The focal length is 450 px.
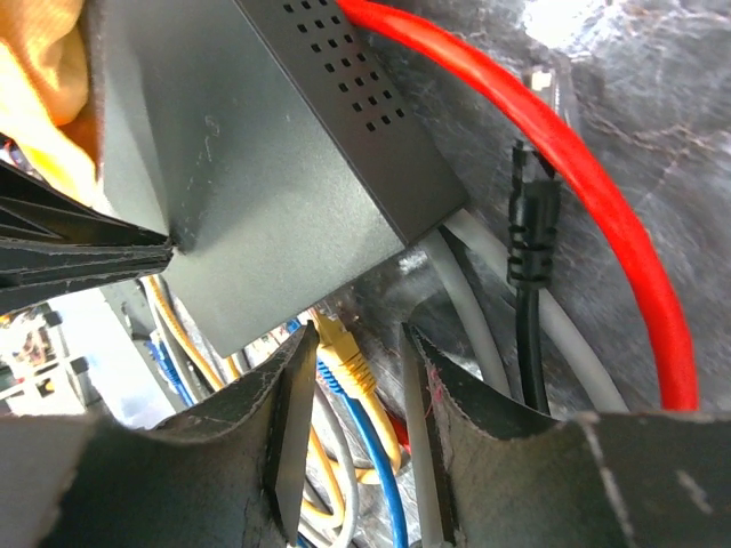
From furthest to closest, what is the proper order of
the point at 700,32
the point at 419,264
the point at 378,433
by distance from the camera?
the point at 378,433 → the point at 419,264 → the point at 700,32

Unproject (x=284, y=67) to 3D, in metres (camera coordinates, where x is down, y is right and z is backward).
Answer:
(-0.042, -0.016, -0.089)

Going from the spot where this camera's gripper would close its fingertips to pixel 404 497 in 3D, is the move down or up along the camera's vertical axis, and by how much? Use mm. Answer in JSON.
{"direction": "down", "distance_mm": 77}

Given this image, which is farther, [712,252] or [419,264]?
[419,264]

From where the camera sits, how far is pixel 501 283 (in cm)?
11.9

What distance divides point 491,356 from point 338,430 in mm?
105

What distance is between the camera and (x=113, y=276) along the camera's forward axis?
0.163 m

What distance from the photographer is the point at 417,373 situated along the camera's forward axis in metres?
0.108

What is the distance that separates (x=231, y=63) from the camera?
0.324ft

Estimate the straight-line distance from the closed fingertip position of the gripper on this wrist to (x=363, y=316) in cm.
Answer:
1.9

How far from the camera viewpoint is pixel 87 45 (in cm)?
25.5

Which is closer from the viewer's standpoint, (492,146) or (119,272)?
(492,146)

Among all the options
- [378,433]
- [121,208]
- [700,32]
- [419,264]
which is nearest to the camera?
[700,32]

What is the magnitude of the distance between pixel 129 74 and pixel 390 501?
0.562ft

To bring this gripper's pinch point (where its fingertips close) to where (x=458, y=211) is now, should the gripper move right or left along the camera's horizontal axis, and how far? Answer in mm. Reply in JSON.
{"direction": "right", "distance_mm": 26}

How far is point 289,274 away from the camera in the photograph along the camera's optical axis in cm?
12.7

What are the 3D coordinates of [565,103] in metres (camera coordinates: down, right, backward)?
(-0.035, 0.042, -0.091)

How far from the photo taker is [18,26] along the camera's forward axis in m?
0.202

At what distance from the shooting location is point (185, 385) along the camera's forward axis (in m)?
0.328

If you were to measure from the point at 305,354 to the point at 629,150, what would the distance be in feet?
0.298

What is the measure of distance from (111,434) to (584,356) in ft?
0.327

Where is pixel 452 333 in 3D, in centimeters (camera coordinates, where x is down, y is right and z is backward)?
(1.8, 2.8, -13.8)

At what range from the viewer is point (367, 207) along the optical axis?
0.301ft

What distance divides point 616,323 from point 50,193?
0.191 m

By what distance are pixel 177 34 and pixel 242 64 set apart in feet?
0.083

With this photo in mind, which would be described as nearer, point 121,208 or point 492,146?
point 492,146

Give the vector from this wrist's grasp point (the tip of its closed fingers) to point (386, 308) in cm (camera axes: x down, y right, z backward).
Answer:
(-0.9, 1.0, -0.7)
